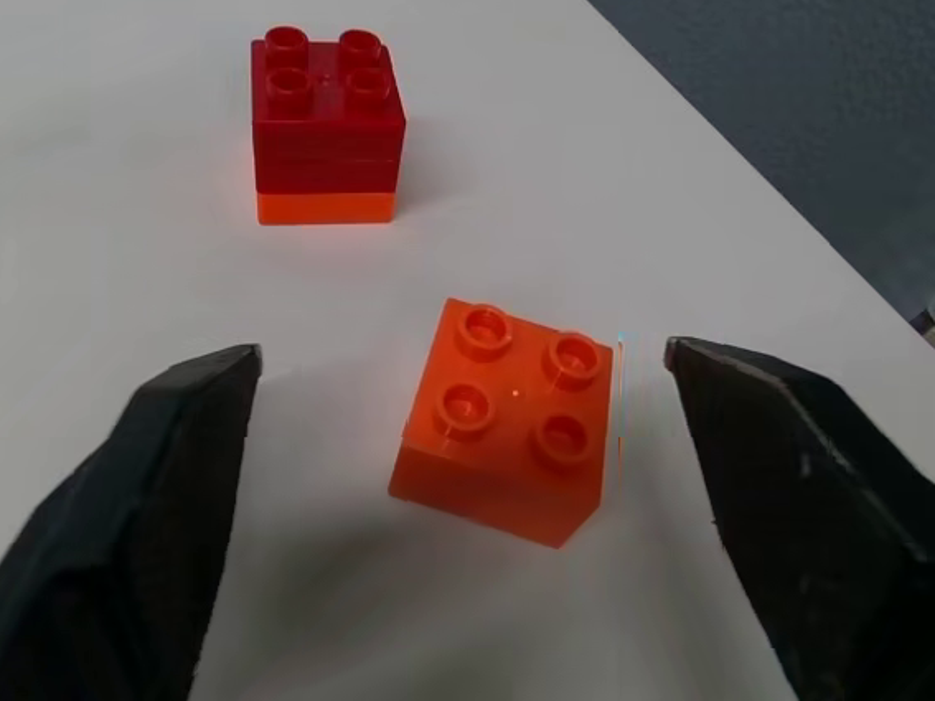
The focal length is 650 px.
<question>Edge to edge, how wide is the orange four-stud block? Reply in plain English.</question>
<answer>The physical width of the orange four-stud block comes out to 1.2 in.</answer>
